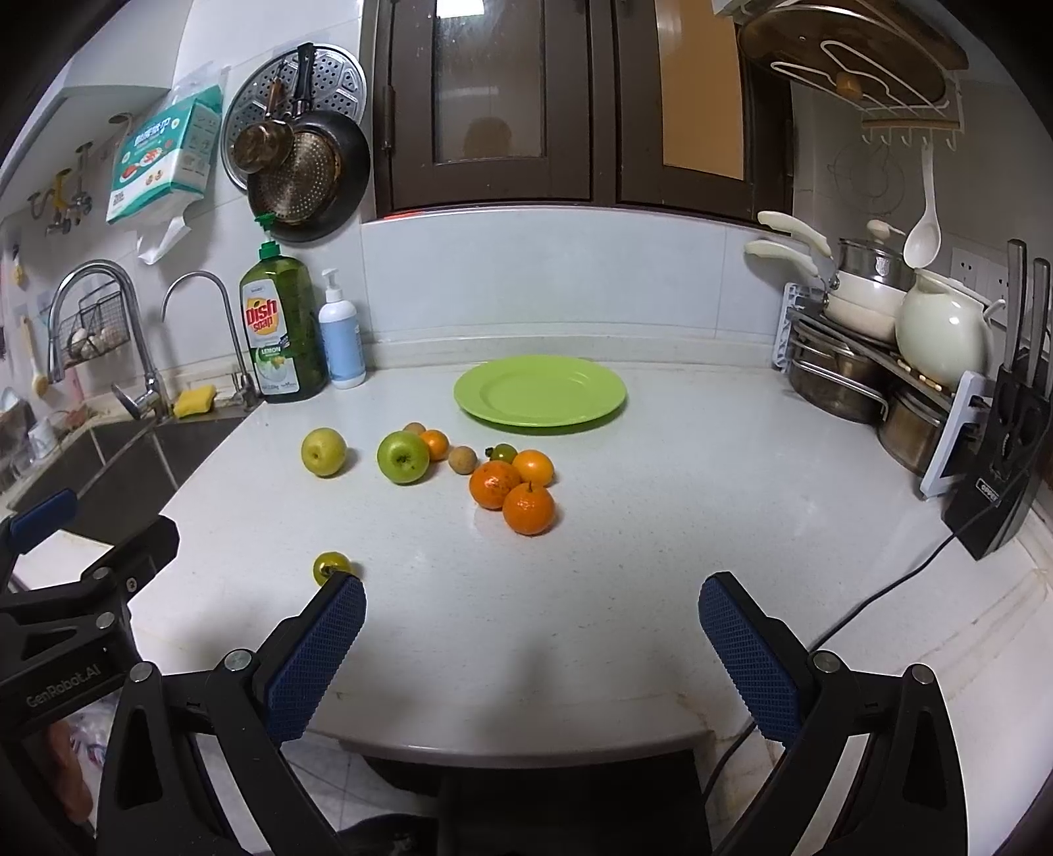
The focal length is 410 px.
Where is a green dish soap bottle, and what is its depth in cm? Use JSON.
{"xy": [280, 316], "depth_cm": 48.2}
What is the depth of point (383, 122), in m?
0.476
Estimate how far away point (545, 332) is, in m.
0.643
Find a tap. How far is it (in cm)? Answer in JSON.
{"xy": [243, 378], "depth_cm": 56.0}
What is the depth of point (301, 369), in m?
0.538
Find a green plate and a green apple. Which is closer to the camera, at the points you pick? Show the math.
Green plate: pixel (539, 390), depth ≈ 54.7 cm
Green apple: pixel (403, 459), depth ≈ 36.5 cm
Comparison: 36.5 < 54.7
Closer: green apple
